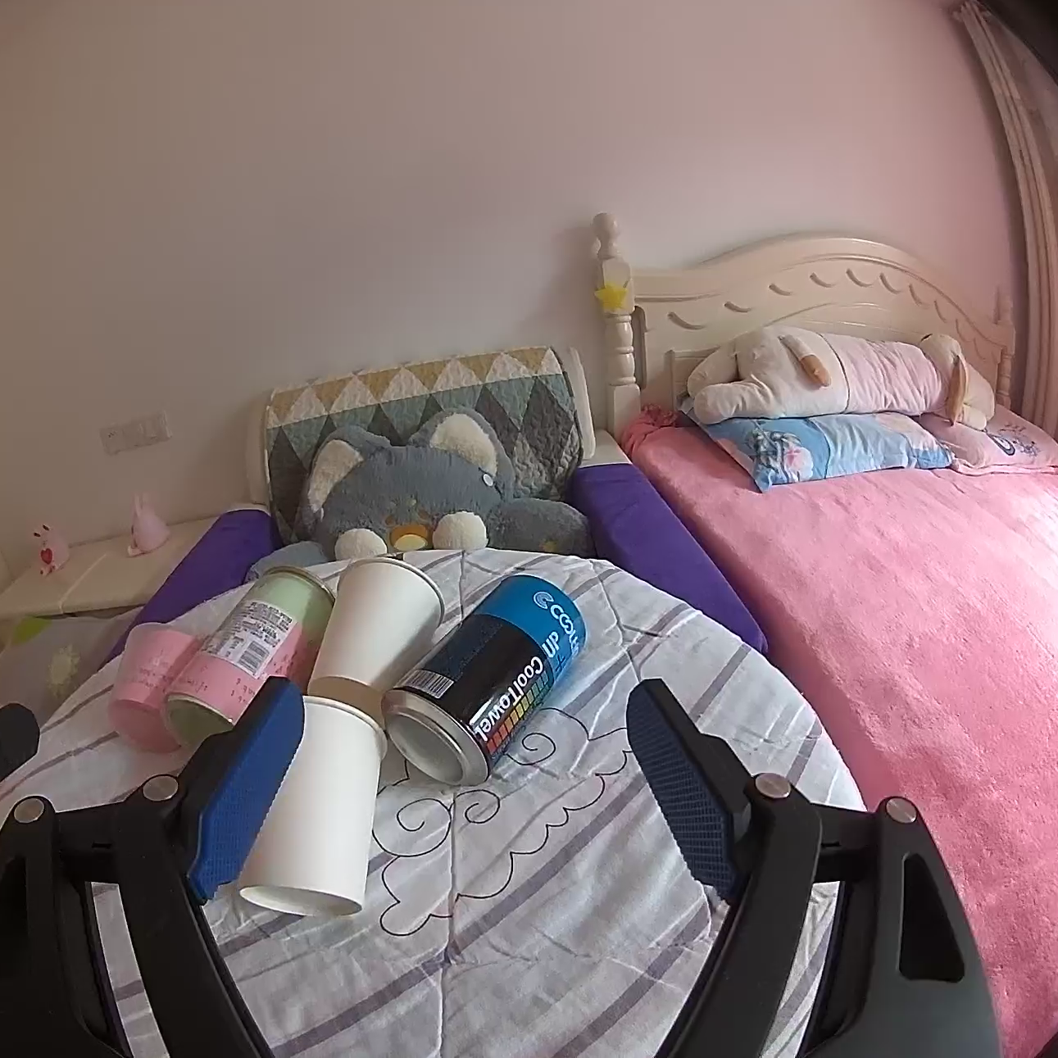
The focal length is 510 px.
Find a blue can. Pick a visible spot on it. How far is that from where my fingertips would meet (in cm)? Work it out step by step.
Where the fingertips would meet: at (466, 694), depth ≈ 12.9 cm
Blue can: at (497, 678), depth ≈ 23.2 cm
Ahead = object depth − fingertip depth = 23.2 − 12.9 = 10.3 cm
Right of the fingertips ≈ 1.6 cm
Down from the fingertips ≈ 2.1 cm
Total distance = √(ahead² + right² + down²) = √(10.3² + 1.6² + 2.1²) = 10.6 cm
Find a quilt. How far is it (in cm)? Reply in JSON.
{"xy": [555, 895], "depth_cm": 17.7}
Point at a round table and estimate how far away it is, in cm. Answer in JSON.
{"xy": [555, 936], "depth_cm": 16.0}
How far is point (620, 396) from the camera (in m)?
1.095
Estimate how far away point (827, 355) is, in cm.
84.2
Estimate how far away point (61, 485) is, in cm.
125.3
